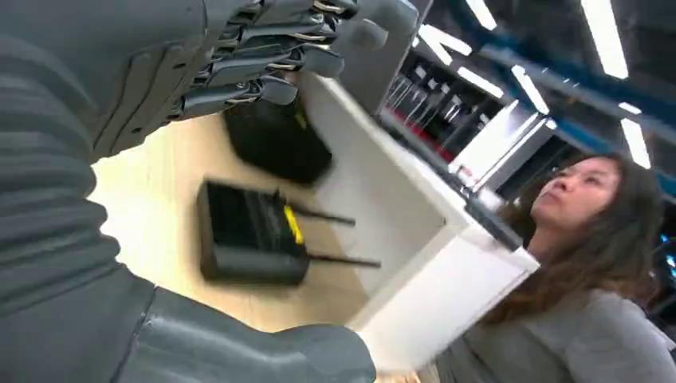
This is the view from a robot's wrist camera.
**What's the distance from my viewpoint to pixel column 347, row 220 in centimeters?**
~62.5 cm

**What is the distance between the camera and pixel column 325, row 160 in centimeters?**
~70.9 cm

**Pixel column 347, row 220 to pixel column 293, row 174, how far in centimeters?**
~16.0 cm

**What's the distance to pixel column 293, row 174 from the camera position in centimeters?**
~70.0 cm

